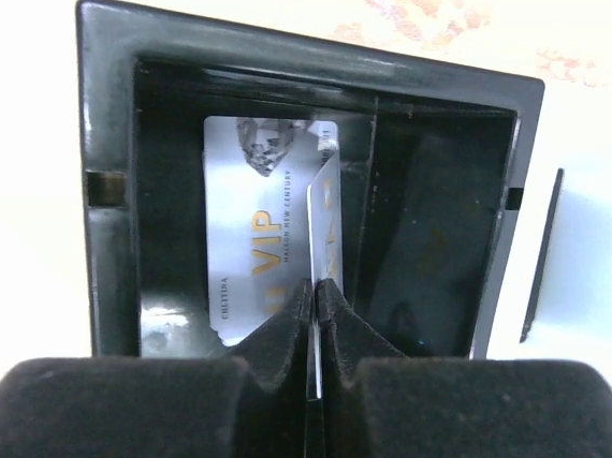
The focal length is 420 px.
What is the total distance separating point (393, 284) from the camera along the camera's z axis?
175 mm

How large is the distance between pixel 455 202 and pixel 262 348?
0.089 m

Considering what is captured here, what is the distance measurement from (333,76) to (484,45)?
0.463 ft

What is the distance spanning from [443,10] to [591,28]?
0.098 meters

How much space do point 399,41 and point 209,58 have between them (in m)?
0.125

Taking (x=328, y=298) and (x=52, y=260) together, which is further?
(x=52, y=260)

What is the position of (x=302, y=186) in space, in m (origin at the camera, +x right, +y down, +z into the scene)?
(-0.001, -0.017, 0.172)

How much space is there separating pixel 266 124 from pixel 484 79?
0.080 meters

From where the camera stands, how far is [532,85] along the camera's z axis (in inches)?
4.60

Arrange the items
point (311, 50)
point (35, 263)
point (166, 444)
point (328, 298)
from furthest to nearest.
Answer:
point (35, 263) > point (328, 298) > point (311, 50) > point (166, 444)

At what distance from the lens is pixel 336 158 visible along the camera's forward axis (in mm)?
175

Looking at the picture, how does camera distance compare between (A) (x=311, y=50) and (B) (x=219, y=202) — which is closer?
(A) (x=311, y=50)

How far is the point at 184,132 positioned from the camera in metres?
0.149

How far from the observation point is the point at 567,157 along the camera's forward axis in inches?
9.37

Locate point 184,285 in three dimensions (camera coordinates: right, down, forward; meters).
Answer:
(-0.048, 0.023, 0.167)

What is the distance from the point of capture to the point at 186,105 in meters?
0.147

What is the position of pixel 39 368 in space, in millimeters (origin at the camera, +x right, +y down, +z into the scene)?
(-22, 12, 35)

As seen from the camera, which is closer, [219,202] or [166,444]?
[166,444]

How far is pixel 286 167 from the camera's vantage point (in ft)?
0.550

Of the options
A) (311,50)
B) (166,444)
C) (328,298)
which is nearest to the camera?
(166,444)

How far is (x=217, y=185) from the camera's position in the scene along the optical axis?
0.159 meters

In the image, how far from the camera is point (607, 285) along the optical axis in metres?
0.207

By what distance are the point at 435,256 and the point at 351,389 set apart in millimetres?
122
